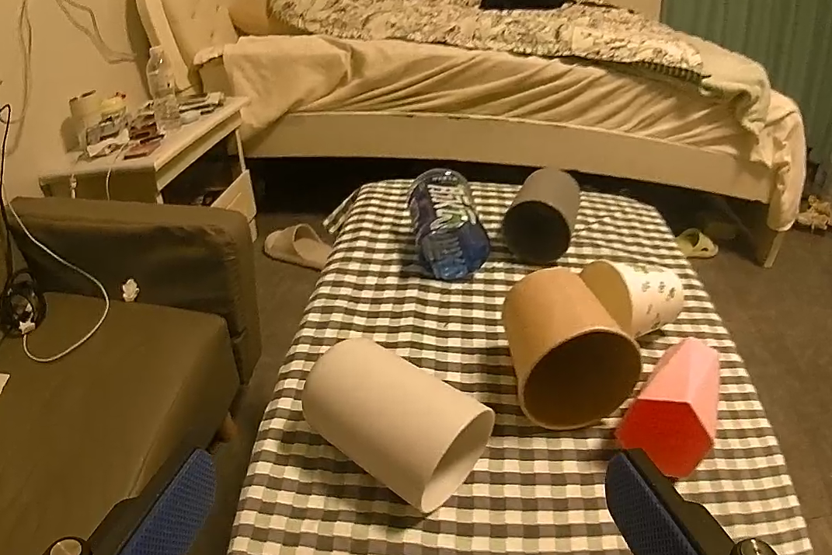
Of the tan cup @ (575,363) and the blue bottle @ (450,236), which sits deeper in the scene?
The blue bottle is deeper.
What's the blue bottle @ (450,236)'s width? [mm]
Around 59 mm across.
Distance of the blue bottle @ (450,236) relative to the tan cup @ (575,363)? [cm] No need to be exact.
About 16 cm, straight-line.
